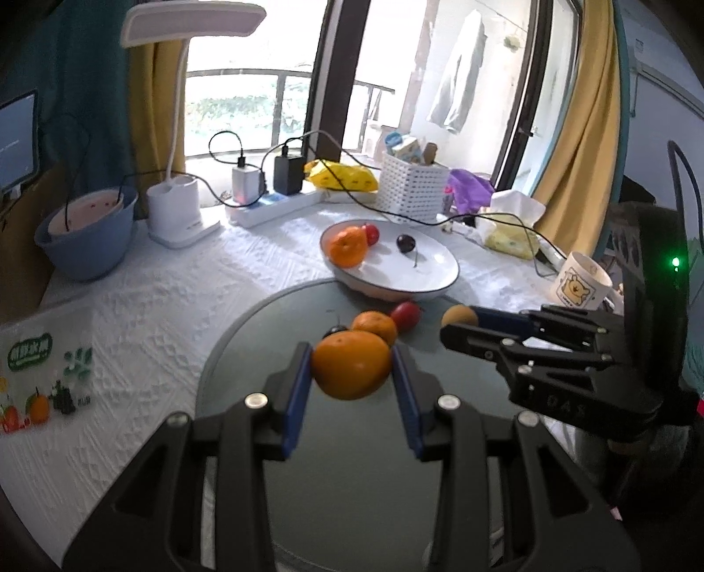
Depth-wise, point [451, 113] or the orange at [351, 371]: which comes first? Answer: the orange at [351, 371]
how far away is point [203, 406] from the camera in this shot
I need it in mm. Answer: 167 mm
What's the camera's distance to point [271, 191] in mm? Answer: 450 mm
